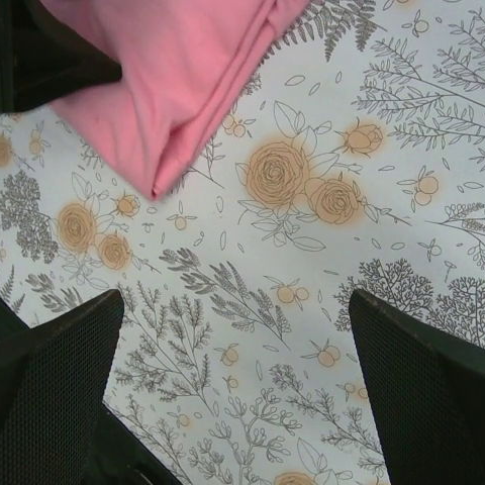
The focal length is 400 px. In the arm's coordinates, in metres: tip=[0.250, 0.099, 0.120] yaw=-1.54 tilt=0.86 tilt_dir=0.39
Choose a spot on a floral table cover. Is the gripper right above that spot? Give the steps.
Floral table cover: at (383, 161)
Spot straight below the gripper: (303, 264)
Offset right in the image ≈ 0.047 m
Offset up in the image ≈ 0.062 m
Image right, in the arm's axes = (cos(yaw), sin(yaw)) = (cos(-1.54), sin(-1.54)) = (0.031, -1.000)
Image up, in the arm's axes = (-sin(yaw), cos(yaw)) = (1.000, 0.031)
Move = offset right × image right + offset up × image up = 0.047 × (0.031, -1.000) + 0.062 × (1.000, 0.031) = (0.063, -0.045) m
Goal = tip + move = (0.250, 0.099) + (0.063, -0.045) = (0.313, 0.054) m
Distance to move = √(0.063² + (-0.045)²) = 0.077 m
Lined up (within 0.02 m)? 0.077 ≥ 0.02, so no
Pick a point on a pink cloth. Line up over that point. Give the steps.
Pink cloth: at (188, 55)
Spot straight below the gripper: (303, 264)
Offset right in the image ≈ -0.070 m
Offset up in the image ≈ 0.131 m
Image right, in the arm's axes = (cos(yaw), sin(yaw)) = (cos(-1.54), sin(-1.54)) = (0.031, -1.000)
Image up, in the arm's axes = (-sin(yaw), cos(yaw)) = (1.000, 0.031)
Move = offset right × image right + offset up × image up = -0.070 × (0.031, -1.000) + 0.131 × (1.000, 0.031) = (0.129, 0.074) m
Goal = tip + move = (0.250, 0.099) + (0.129, 0.074) = (0.379, 0.173) m
Distance to move = √(0.129² + 0.074²) = 0.149 m
Lined up before the move (within 0.02 m)? 0.149 ≥ 0.02, so no
